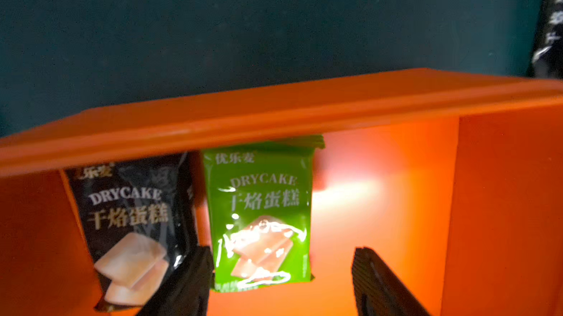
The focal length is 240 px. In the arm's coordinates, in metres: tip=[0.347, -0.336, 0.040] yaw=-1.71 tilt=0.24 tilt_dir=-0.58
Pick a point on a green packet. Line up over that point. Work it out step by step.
Green packet: pixel (261, 215)
Spot straight below the gripper: (281, 245)
Gap right in the image: about -0.008 m
Gap up in the image: about 0.014 m
Image right, in the arm's axes = (cos(yaw), sin(yaw)) = (cos(-1.71), sin(-1.71)) = (-0.139, -0.990)
Image up, in the arm's axes = (-sin(yaw), cos(yaw)) = (0.990, -0.139)
Move = gap right * image right + gap up * image up = -0.008 * (-0.139, -0.990) + 0.014 * (0.990, -0.139) = (0.015, 0.006) m
New position = tip + move = (0.347, -0.336) + (0.015, 0.006) = (0.362, -0.330) m
Length of the move = sqrt(0.015^2 + 0.006^2) = 0.016 m
Lined up to begin with (within 0.02 m)? 0.016 < 0.02, so yes
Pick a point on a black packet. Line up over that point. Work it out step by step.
Black packet: pixel (133, 234)
Spot straight below the gripper: (281, 245)
Gap right in the image: about -0.060 m
Gap up in the image: about 0.011 m
Image right, in the arm's axes = (cos(yaw), sin(yaw)) = (cos(-1.71), sin(-1.71)) = (-0.139, -0.990)
Image up, in the arm's axes = (-sin(yaw), cos(yaw)) = (0.990, -0.139)
Move = gap right * image right + gap up * image up = -0.060 * (-0.139, -0.990) + 0.011 * (0.990, -0.139) = (0.019, 0.058) m
New position = tip + move = (0.347, -0.336) + (0.019, 0.058) = (0.366, -0.278) m
Length of the move = sqrt(0.019^2 + 0.058^2) = 0.061 m
Lined up to begin with (within 0.02 m)? 0.061 >= 0.02, so no
